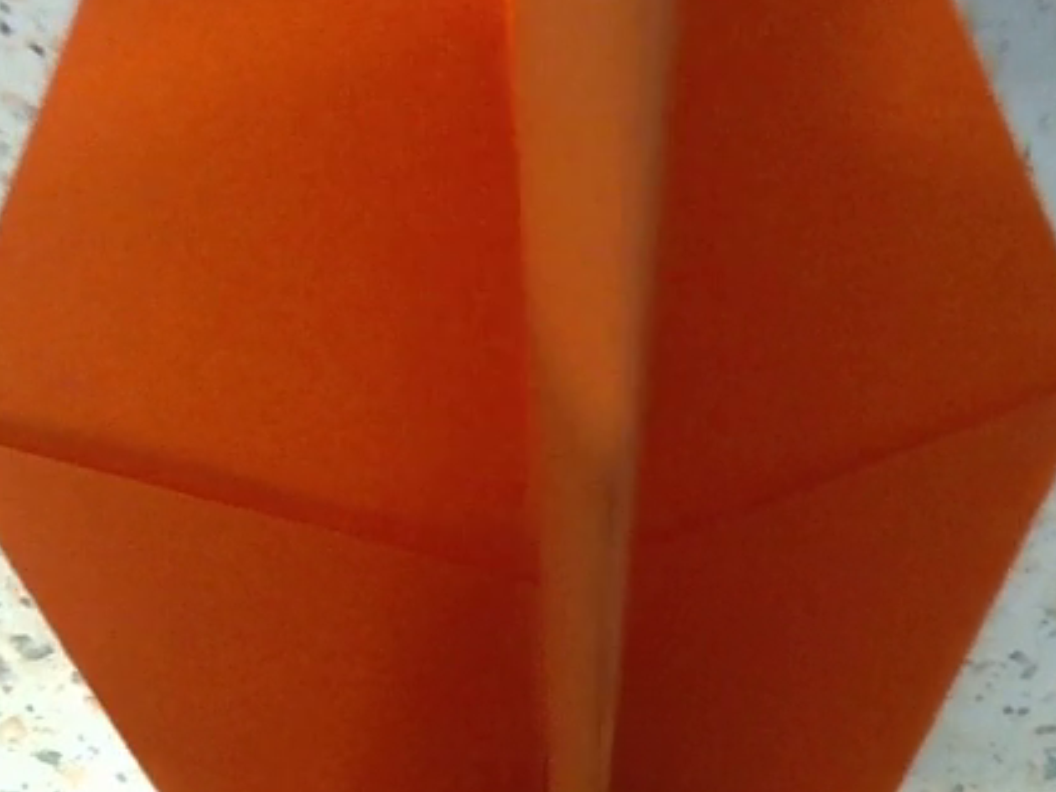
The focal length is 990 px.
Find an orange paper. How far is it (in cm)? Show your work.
Pixel: (526, 368)
Edges: (27, 151), (976, 626)
Apparent size = sqrt((976 - 27)**2 + (626 - 151)**2) = 1061 px
Real size ~ 10.2 cm
Distance from the camera = focal length * real size / apparent size = 990 * 10.2 / 1061 = 9.5 cm
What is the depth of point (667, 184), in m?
0.090
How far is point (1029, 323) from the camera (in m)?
0.092
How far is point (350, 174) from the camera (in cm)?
9.1
